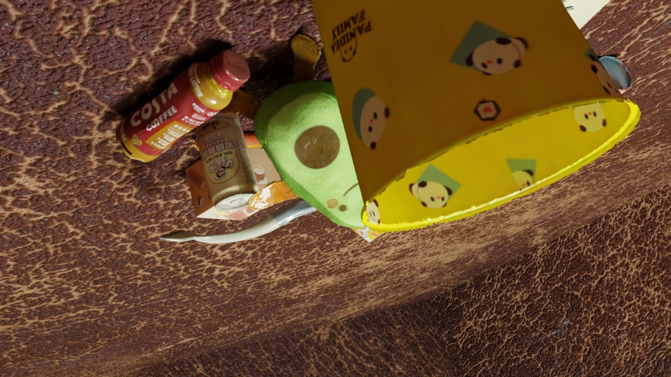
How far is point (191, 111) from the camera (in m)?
0.667
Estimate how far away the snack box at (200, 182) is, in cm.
92.2
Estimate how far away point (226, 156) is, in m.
0.764
